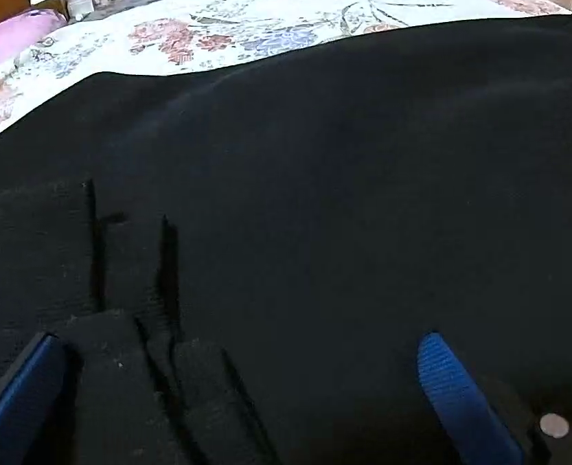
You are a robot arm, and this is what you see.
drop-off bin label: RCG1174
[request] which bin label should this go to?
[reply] Bin RCG1174
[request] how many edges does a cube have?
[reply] A cube has 12 edges.
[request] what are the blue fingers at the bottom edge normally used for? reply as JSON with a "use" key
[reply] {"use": "gripping objects"}
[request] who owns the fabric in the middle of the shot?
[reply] Can't tell who owns it from a photo.
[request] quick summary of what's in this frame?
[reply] A folded piece of black fabric fills most of the view, lying on a white cloth with a floral print.
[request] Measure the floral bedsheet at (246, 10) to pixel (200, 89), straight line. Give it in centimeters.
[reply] Close to 19.5 centimeters.
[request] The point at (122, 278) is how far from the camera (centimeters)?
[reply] Around 12.9 centimeters.
